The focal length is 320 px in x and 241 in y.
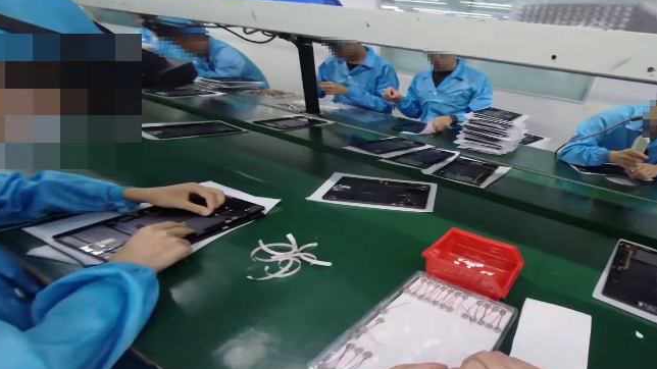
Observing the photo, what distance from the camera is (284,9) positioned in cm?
56.7

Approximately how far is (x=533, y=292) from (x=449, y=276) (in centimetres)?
13.8

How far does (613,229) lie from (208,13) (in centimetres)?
100.2

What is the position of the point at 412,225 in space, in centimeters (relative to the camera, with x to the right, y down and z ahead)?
(16.8, 11.4, 65.9)

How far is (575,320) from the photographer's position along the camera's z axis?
1.059 ft

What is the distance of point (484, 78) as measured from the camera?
4.728ft

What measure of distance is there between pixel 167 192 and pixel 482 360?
2.227 feet

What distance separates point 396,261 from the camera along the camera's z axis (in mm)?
546

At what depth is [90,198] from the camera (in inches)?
29.82

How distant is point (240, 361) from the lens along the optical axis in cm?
40.4

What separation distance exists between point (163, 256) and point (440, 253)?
0.40 m

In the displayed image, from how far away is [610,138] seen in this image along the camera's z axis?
94.0 cm

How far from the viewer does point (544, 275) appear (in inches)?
17.40

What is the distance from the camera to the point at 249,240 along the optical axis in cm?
64.6

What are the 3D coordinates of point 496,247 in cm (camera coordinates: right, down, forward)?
(26.2, 13.6, 46.0)

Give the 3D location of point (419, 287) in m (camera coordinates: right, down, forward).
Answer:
(0.125, 0.202, 0.444)

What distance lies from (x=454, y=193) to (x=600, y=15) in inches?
22.63
